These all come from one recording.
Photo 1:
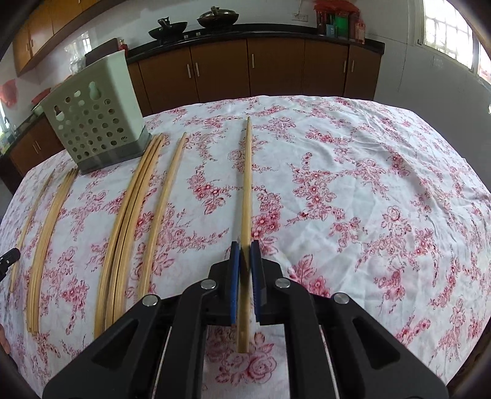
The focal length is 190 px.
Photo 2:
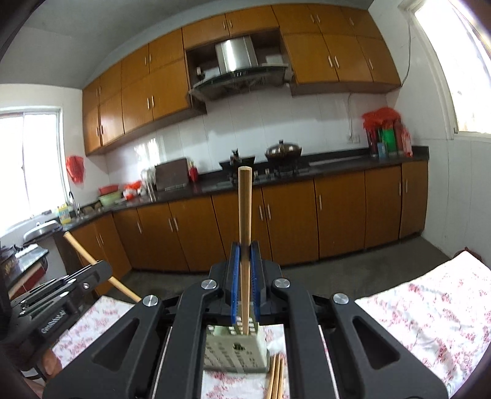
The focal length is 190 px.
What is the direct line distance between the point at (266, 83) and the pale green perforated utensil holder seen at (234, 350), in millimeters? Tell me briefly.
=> Roughly 1777 mm in a straight line.
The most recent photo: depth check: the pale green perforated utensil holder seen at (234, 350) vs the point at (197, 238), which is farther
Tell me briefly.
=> The point at (197, 238) is further.
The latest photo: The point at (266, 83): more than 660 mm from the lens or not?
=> yes
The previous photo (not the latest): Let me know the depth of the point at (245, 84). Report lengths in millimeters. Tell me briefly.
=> 1148 mm or so.
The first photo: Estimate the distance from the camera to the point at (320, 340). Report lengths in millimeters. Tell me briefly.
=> Depth: 41 mm.
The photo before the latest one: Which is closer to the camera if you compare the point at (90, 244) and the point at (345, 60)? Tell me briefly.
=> I'd say the point at (90, 244).
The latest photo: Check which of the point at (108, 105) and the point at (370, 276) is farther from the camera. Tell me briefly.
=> The point at (108, 105), by depth.
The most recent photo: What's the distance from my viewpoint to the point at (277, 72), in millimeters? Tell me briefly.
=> Roughly 1236 mm.
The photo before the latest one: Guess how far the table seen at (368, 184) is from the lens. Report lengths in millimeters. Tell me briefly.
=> It's about 159 mm away.
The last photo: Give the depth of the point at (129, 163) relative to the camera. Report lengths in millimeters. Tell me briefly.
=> About 2014 mm from the camera.
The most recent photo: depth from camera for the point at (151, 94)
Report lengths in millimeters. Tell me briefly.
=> The camera is 1407 mm from the point at (151, 94).
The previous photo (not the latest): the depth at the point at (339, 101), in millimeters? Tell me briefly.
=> Looks like 308 mm.
